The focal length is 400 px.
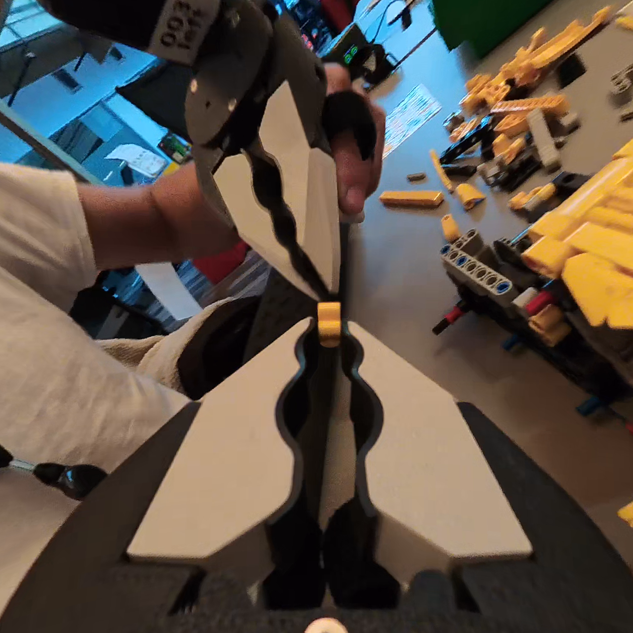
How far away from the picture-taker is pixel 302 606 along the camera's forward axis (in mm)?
168

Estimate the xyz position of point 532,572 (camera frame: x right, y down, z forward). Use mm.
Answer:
(33, 39, 55)

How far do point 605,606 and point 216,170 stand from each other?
0.24m

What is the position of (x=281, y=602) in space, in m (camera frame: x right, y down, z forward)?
(-0.016, 0.129, 0.168)

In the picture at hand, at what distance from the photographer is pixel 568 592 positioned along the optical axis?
52mm

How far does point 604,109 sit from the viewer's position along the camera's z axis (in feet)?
0.83

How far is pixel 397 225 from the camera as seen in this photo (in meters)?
0.35

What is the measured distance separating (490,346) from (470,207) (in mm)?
125

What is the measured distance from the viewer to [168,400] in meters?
0.41

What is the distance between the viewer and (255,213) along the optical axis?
21.2 cm

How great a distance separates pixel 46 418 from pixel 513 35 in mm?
539

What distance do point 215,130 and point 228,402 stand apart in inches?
7.28

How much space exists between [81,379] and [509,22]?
510mm

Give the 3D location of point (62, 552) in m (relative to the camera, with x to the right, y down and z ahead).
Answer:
(-0.040, 0.038, 0.062)

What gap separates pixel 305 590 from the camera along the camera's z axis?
173mm

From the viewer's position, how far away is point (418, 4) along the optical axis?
0.82 metres

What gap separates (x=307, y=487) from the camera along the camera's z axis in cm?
20.7
